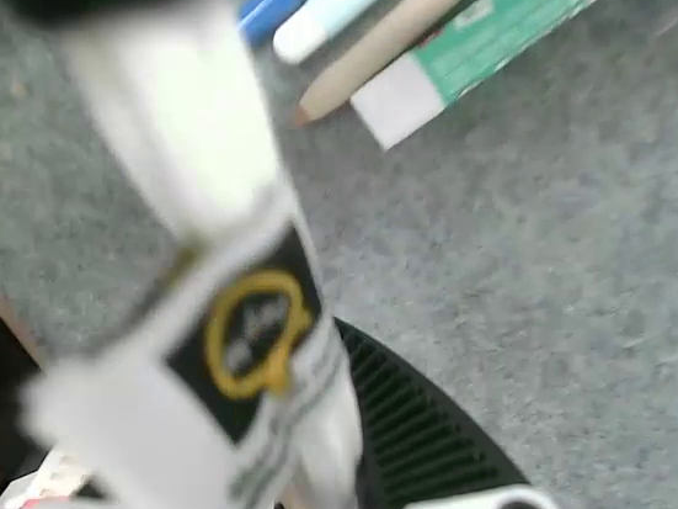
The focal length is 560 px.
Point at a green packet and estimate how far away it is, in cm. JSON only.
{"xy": [530, 3], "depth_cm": 15.3}
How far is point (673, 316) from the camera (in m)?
0.20
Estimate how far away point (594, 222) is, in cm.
18.8
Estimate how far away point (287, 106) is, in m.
0.17
